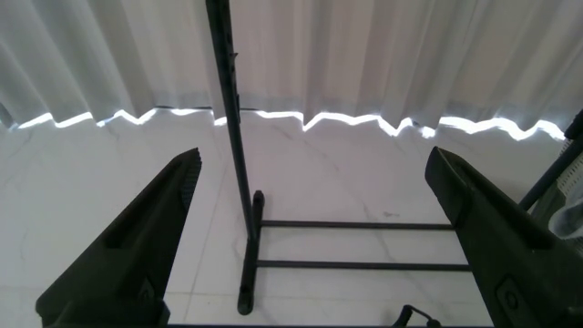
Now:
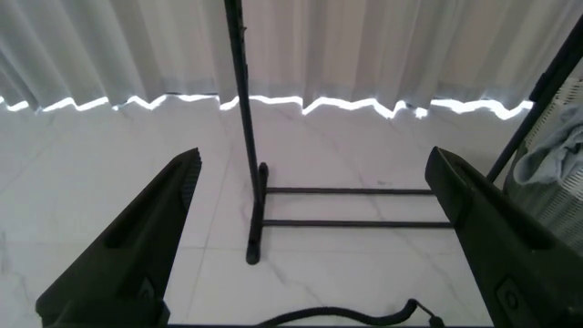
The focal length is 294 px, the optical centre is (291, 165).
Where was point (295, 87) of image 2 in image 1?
[295, 100]
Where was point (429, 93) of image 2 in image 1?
[438, 111]
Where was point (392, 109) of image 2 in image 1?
[396, 127]
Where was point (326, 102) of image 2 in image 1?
[328, 117]
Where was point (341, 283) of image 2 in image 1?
out of view
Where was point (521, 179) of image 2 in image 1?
[560, 235]
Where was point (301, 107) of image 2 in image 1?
[302, 122]
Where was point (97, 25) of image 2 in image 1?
[78, 35]
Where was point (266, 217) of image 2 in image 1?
[261, 256]
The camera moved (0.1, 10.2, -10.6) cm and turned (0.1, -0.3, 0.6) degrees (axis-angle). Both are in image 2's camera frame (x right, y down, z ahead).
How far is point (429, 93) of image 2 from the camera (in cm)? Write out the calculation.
Match in image 1: (438, 111)
Lens distortion: small
With the camera's turn undone = (438, 111) rotated by (-0.1, 0.3, -0.6) degrees = (439, 110)
Disparity in y = 110 - 93 = 17 px
Pixels from centre = 110 - 165 = -55 px
Depth = (focal length × move down - pixels from centre × move ahead) / disparity = (294 × 10.2 - (-55) × (-10.6)) / 17 = (2998.8 - 583) / 17 = 2415.8 / 17 = 142.1 cm
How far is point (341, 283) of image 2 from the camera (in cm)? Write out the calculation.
Match in image 1: out of view, so can't triangulate
Depth by eye ≈ 83.6 cm
